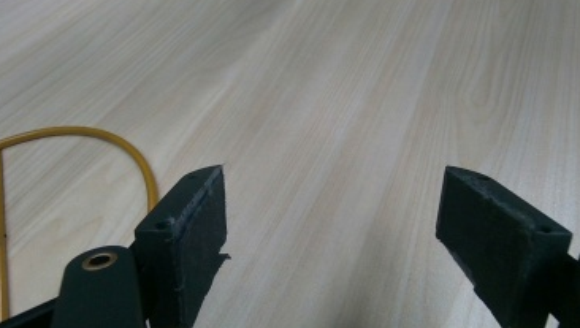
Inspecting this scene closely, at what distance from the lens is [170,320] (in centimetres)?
7.6

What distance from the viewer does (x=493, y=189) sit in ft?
0.274

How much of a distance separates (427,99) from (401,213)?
0.084 meters

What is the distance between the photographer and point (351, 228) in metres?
0.165

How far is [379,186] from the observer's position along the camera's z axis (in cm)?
17.8

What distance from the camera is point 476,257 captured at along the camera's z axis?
84mm

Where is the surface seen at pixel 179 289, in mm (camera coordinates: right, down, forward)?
(-24, 27, 74)

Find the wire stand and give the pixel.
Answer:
[64, 132]

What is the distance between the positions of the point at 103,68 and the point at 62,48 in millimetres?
55

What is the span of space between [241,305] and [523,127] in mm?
180

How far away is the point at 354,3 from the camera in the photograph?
282 millimetres

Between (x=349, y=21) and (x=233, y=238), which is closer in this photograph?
(x=233, y=238)

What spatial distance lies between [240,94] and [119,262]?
175 millimetres

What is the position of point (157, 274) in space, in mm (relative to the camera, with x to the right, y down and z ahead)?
(-28, 24, 73)

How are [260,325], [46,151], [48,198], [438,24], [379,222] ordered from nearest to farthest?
[260,325] < [379,222] < [48,198] < [46,151] < [438,24]

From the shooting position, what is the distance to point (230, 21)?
0.934 ft

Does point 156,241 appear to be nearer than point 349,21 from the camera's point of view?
Yes

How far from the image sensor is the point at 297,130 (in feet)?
0.678
